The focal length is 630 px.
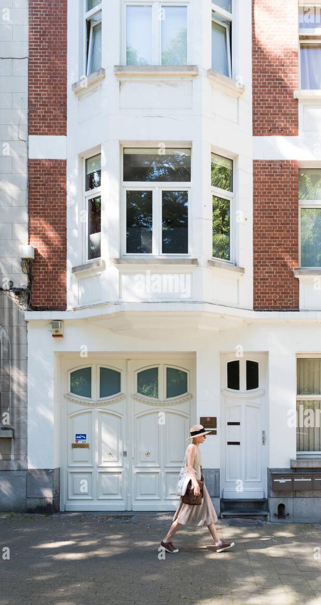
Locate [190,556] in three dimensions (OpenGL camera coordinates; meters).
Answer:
(0.39, -3.38, -8.31)

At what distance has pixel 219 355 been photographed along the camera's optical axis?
10.8 meters

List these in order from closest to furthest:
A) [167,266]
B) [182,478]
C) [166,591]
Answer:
[166,591]
[182,478]
[167,266]

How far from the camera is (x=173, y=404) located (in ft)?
36.4

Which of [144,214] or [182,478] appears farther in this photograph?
[144,214]

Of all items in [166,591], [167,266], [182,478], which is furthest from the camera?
[167,266]

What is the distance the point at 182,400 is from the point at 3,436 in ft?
10.3

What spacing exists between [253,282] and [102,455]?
403 centimetres

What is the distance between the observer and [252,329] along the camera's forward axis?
10.8 metres

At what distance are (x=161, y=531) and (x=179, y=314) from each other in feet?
11.1

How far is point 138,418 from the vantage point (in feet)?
36.3

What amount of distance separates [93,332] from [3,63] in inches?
200

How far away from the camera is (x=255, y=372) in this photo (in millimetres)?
11085

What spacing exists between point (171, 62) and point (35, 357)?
5.52 meters

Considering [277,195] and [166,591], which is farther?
[277,195]

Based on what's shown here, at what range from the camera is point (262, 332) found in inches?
424

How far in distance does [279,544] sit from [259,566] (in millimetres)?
1267

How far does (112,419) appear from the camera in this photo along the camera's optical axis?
11.1 metres

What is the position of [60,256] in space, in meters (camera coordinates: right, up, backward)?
(-1.75, 0.80, -10.95)

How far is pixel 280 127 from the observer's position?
1108 cm

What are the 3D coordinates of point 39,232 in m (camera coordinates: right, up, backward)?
(-2.13, 1.23, -11.02)

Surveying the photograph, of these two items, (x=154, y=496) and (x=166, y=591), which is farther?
(x=154, y=496)

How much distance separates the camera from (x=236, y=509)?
35.0 ft
